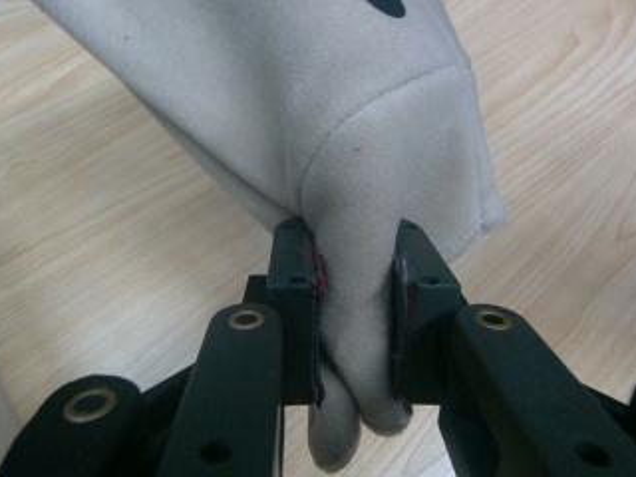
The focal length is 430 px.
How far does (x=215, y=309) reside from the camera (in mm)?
229

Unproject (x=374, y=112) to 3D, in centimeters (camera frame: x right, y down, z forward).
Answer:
(1.2, -2.6, 8.9)

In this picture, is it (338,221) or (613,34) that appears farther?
(613,34)

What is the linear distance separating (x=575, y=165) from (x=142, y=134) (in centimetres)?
28.8

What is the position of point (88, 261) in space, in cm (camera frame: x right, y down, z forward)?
(-13.1, 1.3, 24.1)

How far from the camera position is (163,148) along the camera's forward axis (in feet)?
0.931

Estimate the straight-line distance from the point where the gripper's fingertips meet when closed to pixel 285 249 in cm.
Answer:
2.7

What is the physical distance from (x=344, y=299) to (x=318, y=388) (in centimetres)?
1.8

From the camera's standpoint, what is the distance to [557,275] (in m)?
0.245

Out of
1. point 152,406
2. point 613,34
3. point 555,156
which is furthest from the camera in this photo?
point 613,34

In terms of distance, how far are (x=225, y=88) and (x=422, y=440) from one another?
0.176 m

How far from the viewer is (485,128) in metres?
0.299

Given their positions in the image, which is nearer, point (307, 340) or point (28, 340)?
point (307, 340)

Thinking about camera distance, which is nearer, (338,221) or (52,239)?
(338,221)

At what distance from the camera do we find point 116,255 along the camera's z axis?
24.3cm

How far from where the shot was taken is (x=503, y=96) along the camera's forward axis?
315 mm

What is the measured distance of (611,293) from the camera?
9.45 inches

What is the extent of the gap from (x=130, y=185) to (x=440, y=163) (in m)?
0.221

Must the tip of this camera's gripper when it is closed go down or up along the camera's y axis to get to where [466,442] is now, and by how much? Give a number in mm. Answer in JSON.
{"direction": "down", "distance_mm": 25}

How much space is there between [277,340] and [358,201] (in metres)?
0.037

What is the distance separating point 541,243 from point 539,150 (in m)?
0.073

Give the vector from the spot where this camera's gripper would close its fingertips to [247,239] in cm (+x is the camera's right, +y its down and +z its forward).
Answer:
(-4.7, -0.7, 13.7)

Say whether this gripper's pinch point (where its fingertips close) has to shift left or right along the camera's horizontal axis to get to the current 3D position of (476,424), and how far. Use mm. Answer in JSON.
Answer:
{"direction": "right", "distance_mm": 18}

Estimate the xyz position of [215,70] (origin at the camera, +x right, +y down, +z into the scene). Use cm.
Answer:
(-2.6, -4.3, 11.0)

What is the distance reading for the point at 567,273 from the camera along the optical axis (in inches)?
9.67

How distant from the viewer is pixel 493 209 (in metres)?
0.117

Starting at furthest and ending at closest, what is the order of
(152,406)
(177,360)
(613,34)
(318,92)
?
(613,34), (177,360), (318,92), (152,406)
